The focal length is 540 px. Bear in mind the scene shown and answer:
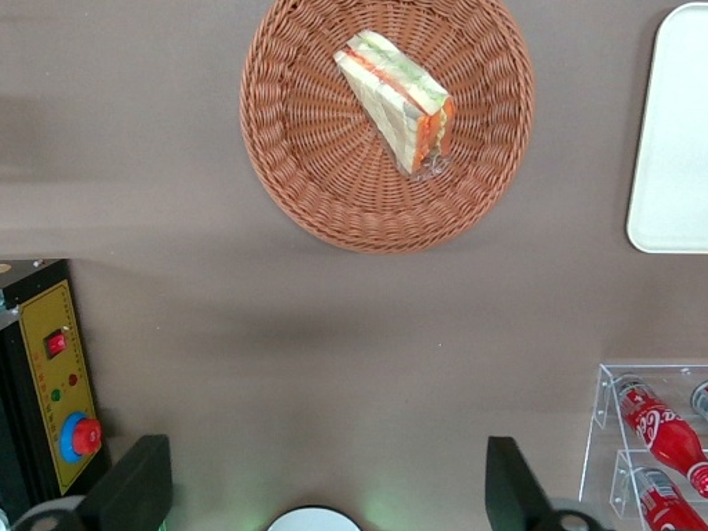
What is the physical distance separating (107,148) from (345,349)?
358 millimetres

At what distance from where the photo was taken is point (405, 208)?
0.601 meters

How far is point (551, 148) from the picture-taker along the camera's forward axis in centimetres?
59.0

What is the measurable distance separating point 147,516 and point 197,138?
0.522 meters

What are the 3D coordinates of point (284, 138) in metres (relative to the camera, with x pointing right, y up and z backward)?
(-0.075, 0.137, -0.585)

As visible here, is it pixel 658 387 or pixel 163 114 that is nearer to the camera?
pixel 163 114

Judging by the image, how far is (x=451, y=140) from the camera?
0.584 meters

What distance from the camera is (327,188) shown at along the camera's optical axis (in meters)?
0.600

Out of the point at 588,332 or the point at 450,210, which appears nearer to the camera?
the point at 450,210

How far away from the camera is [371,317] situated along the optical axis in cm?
65.4

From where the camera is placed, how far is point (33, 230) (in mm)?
637

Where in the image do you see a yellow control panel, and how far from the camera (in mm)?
(51,390), 594 mm

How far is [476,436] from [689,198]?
387 mm

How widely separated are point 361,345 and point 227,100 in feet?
1.061

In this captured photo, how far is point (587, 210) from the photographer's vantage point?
608 millimetres

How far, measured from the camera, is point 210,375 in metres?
0.683

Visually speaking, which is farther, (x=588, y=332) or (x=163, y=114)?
(x=588, y=332)

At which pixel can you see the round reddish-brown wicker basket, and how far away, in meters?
(286, 156), 0.586 meters

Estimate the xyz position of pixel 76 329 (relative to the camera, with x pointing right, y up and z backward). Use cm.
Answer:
(-33.1, -7.7, -65.0)

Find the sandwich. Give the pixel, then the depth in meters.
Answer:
(397, 100), 0.473 meters
